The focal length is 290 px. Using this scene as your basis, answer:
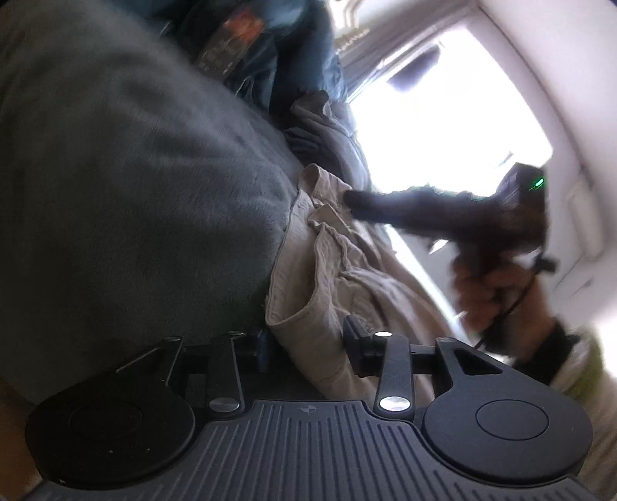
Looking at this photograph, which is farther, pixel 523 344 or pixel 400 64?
pixel 400 64

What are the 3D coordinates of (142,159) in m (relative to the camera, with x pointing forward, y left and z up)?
(0.152, 0.105, 0.059)

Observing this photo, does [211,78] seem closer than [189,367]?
No

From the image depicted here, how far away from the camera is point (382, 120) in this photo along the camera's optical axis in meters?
2.313

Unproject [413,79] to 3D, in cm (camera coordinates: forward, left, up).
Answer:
(200.6, -87.1, 146.9)

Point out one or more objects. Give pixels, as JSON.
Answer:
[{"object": "plush grey blanket", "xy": [134, 174]}, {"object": "trousers", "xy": [332, 270]}]

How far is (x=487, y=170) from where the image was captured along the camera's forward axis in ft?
7.306

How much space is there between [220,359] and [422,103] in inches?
105.91

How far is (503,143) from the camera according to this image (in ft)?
6.860

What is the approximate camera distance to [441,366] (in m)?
0.078

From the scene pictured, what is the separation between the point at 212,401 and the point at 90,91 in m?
0.209

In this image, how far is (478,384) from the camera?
0.199ft

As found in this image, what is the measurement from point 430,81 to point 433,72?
0.111 metres

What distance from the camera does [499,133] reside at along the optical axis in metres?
2.076

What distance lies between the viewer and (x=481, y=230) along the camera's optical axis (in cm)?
19.4

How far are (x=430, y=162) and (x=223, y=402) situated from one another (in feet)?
8.781

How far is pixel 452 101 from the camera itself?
2103mm

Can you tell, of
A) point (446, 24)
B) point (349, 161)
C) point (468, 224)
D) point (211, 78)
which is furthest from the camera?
point (446, 24)
